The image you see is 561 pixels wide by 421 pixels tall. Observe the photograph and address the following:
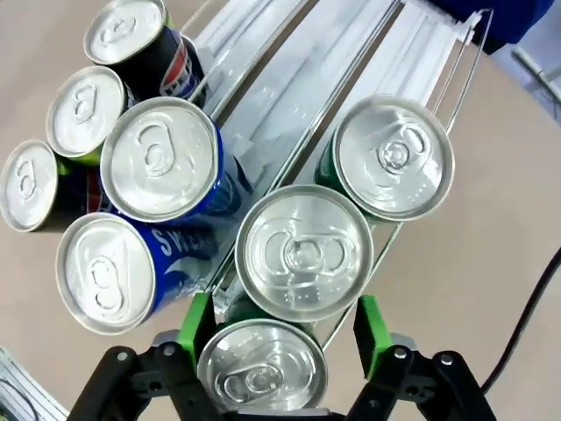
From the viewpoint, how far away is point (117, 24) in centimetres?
13.9

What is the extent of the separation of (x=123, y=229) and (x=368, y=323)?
10.5 centimetres

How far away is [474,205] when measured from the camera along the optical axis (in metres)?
0.26

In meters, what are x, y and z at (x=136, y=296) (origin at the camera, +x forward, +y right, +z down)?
(0.115, -0.057, 0.030)

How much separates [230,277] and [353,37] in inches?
9.70

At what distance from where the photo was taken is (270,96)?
0.26 metres

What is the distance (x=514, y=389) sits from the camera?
0.25 metres

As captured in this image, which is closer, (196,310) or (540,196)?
(196,310)

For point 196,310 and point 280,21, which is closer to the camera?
point 196,310

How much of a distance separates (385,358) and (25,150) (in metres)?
0.21

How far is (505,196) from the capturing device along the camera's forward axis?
256mm

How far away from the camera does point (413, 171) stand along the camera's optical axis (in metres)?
0.12

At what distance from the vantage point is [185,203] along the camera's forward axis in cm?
11.8

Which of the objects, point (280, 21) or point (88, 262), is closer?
point (88, 262)

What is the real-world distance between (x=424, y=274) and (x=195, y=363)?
8.67 inches

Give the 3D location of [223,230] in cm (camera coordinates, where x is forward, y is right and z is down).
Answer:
(24.6, -4.4, 0.8)

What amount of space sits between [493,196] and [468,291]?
0.10 meters

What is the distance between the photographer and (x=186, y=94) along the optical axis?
199 millimetres

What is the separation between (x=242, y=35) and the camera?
0.26 metres

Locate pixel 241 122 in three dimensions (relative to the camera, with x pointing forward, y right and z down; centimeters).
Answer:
(25.7, -3.2, -8.3)

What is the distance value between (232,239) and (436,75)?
24.5 centimetres
